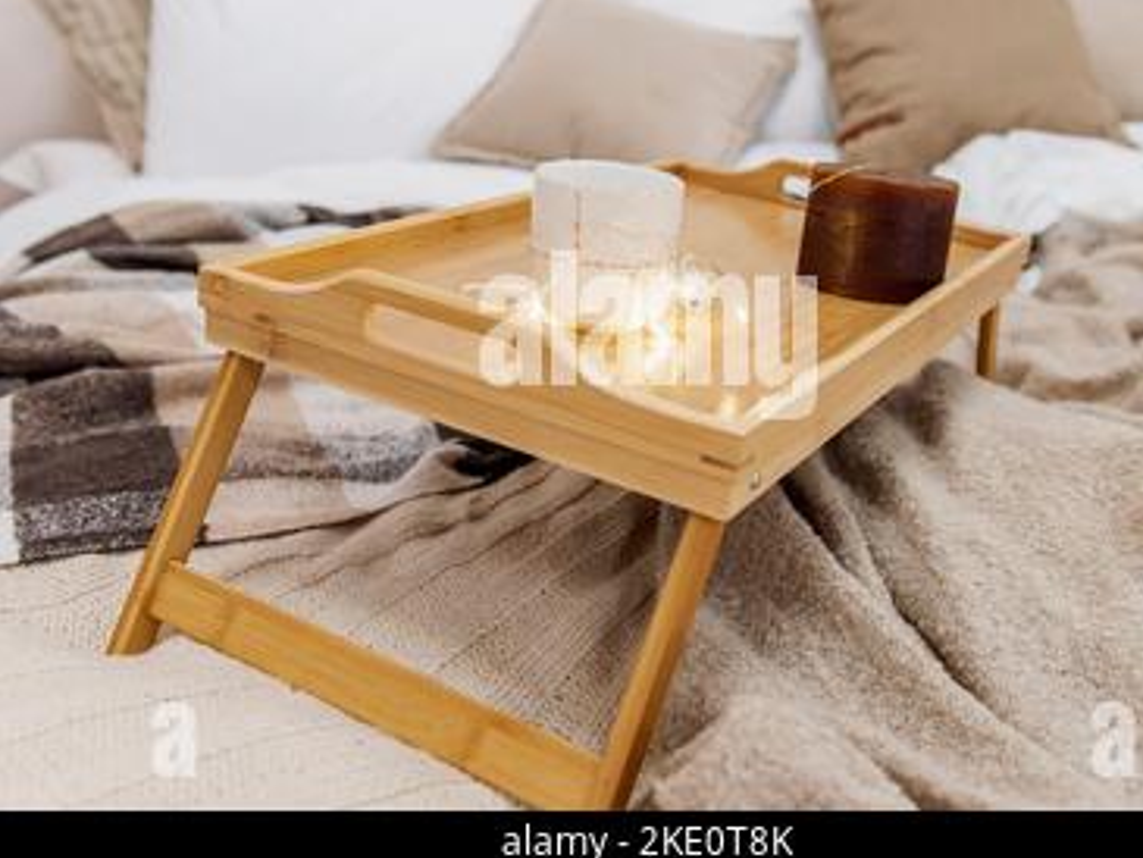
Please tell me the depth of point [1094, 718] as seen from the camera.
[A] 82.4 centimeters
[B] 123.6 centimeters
B
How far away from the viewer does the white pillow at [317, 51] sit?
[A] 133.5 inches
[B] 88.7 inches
B
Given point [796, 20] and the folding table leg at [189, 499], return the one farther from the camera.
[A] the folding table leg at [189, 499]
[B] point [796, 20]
B
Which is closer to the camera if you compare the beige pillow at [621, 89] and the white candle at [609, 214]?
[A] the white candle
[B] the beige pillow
A
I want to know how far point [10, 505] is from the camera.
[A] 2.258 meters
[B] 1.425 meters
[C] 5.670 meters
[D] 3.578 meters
B
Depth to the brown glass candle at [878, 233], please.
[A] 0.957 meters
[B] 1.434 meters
B
